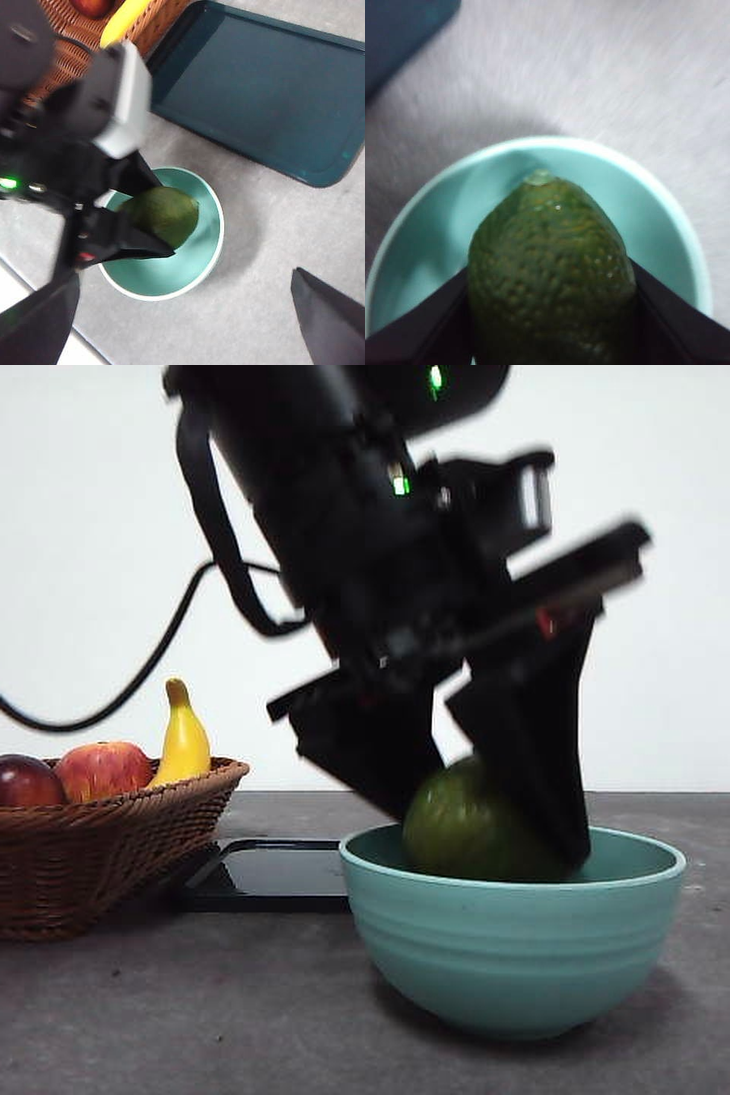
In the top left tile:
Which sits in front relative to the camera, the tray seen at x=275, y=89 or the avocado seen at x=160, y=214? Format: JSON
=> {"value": "avocado"}
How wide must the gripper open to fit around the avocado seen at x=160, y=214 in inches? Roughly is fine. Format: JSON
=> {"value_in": 2}
